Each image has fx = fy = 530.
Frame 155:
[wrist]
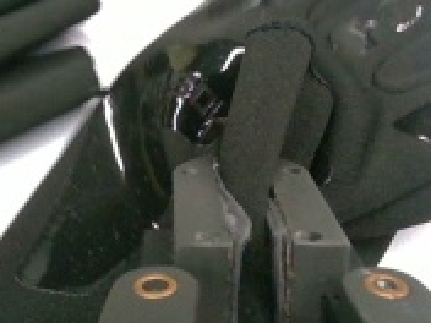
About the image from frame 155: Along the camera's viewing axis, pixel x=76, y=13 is 16.6 cm out.
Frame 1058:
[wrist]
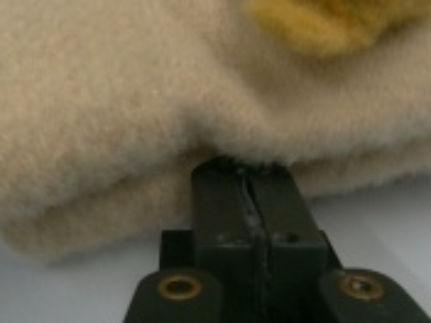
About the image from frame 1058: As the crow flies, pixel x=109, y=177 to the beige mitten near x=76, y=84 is 2.1 cm.
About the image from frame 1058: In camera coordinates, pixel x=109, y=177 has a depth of 9.0 cm.
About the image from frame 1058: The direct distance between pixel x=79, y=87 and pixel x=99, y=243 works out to 3.0 cm.
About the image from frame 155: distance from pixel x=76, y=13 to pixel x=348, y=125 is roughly 9.2 cm
